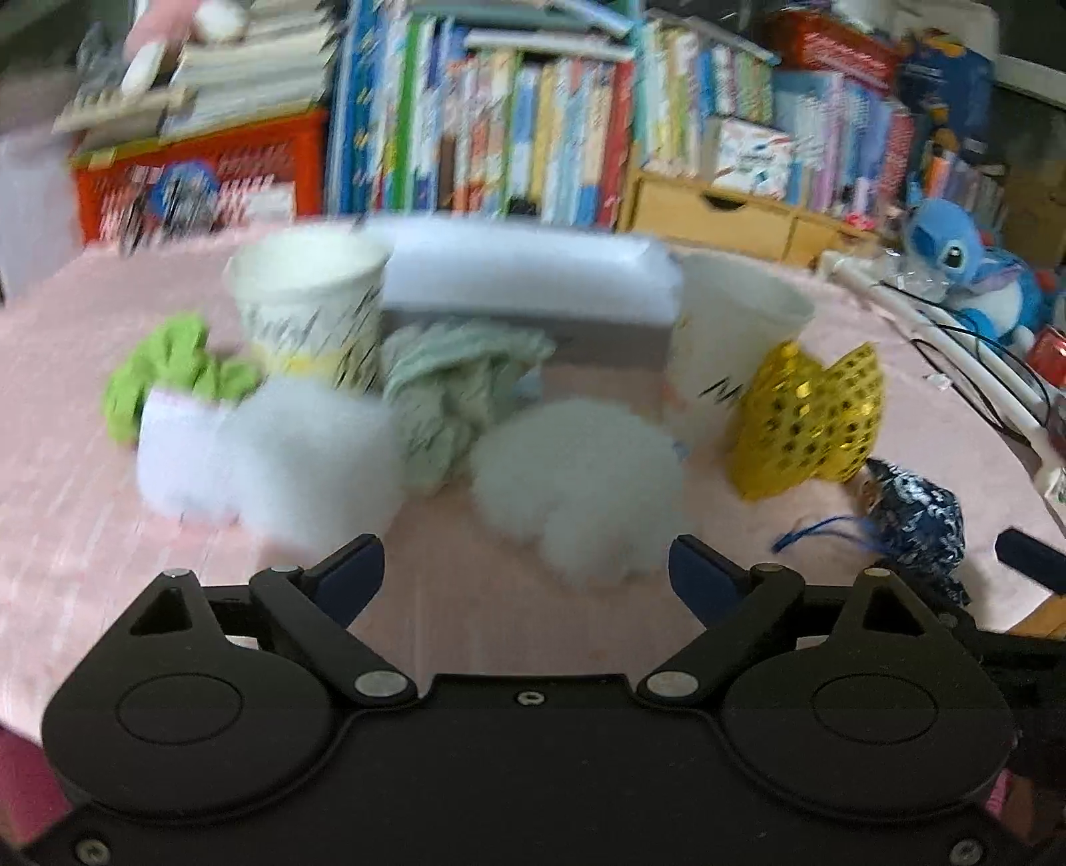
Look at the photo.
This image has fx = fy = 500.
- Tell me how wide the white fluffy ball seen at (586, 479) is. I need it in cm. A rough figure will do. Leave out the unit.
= 8
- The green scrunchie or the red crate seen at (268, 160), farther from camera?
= red crate
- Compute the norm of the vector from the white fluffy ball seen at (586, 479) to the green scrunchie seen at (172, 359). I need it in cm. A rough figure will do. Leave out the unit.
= 21
